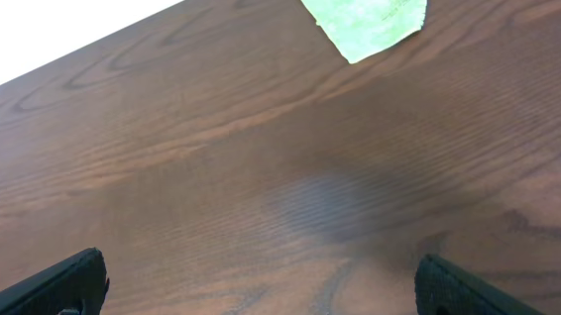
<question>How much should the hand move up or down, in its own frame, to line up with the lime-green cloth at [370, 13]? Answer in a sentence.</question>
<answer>In gripper coordinates, the vertical correction needed to align with the lime-green cloth at [370, 13] is 0.071 m up.</answer>
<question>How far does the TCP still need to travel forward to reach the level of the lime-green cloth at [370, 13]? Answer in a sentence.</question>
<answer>Along the tool axis, the lime-green cloth at [370, 13] sits beyond the tool tip by 0.379 m.</answer>
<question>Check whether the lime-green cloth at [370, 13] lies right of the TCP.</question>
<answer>Yes.</answer>
